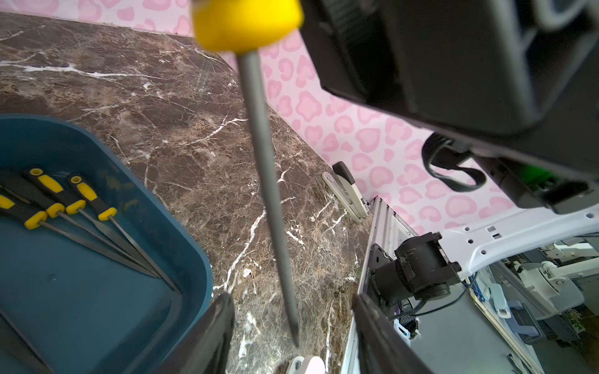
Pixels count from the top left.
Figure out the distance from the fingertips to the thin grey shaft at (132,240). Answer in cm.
Approx. 22.8 cm.
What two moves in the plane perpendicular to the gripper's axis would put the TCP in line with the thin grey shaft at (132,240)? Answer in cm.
18.0 cm to the left / 6.9 cm down.
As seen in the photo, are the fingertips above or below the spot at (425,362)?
Above.
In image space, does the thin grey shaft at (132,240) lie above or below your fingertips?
Above.
